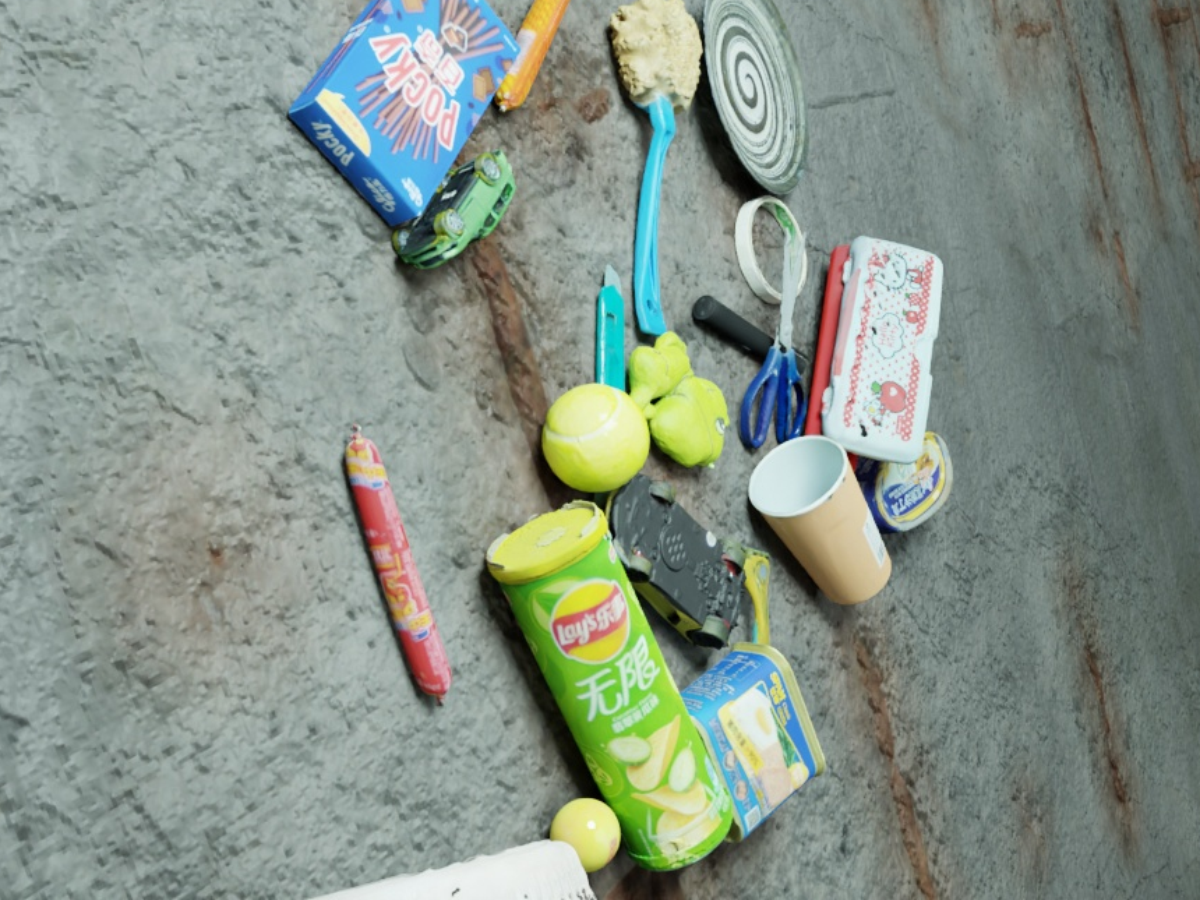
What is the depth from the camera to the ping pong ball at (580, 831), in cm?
73.2
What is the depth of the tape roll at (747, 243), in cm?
102.1
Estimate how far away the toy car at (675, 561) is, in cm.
83.5
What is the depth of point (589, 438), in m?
0.741
